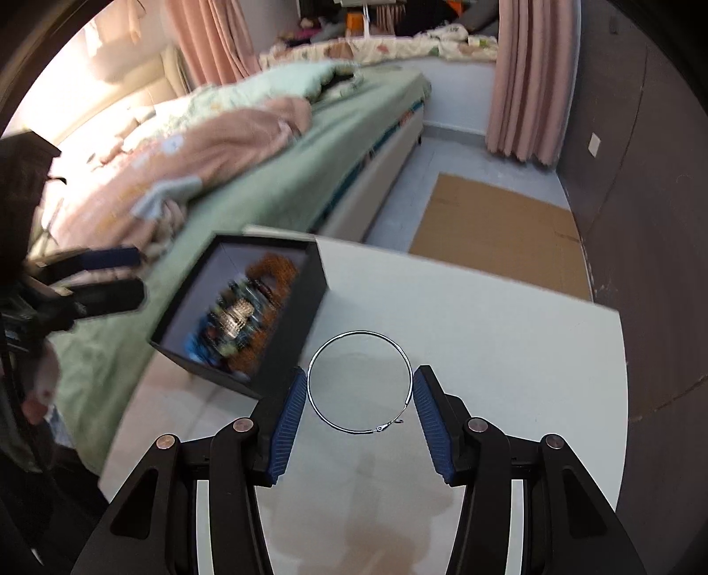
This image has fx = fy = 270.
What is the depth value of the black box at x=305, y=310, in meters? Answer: 0.203 meters
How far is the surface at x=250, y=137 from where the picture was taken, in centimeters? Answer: 42.1 centimeters
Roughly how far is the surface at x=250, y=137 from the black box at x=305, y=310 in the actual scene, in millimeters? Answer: 424 millimeters
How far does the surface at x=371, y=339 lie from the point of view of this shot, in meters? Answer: 0.212 meters
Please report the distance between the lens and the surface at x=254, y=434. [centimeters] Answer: 6.9 centimeters
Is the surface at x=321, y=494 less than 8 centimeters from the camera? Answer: no
